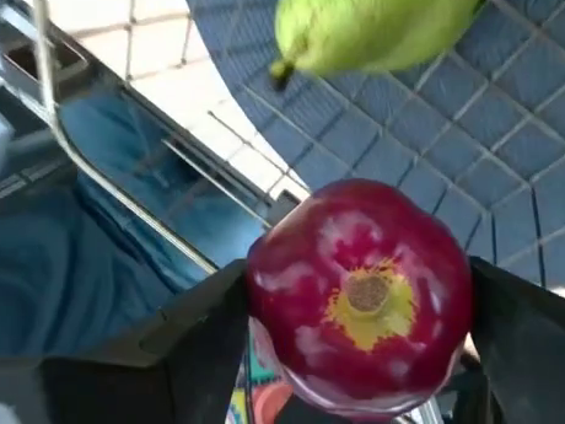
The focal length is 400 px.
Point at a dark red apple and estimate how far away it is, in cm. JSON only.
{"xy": [360, 277], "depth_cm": 8.5}
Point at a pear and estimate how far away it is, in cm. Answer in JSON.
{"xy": [369, 26], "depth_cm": 12.9}
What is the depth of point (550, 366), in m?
0.069
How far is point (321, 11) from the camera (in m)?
0.123
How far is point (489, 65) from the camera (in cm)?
18.2
